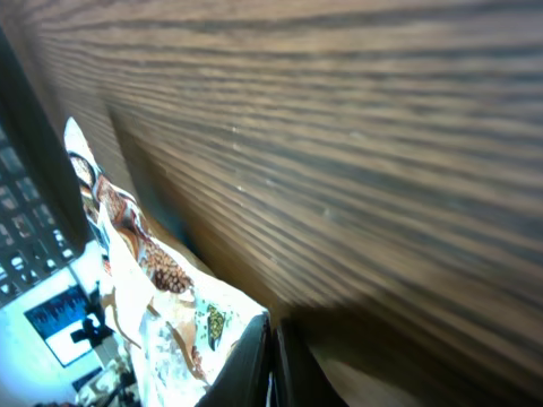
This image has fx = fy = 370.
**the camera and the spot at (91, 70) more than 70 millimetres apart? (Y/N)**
Y

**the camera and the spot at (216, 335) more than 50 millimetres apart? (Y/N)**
Y

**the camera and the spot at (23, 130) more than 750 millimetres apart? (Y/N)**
N

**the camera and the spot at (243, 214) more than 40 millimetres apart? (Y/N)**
Y

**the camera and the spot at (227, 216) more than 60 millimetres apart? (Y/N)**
Y

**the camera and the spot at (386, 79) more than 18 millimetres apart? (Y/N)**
Y

